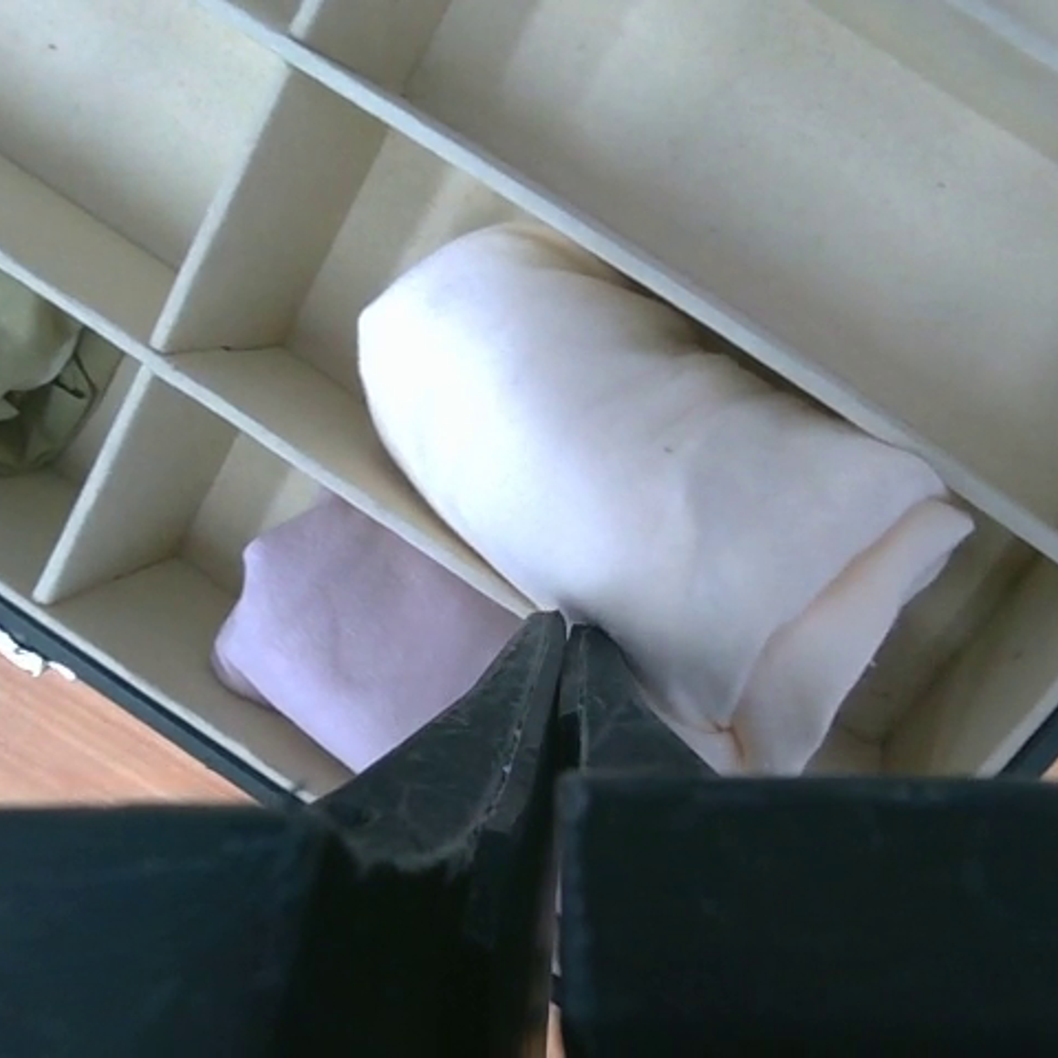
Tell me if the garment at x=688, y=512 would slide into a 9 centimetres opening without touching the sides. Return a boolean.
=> True
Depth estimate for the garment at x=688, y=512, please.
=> 13.4 centimetres
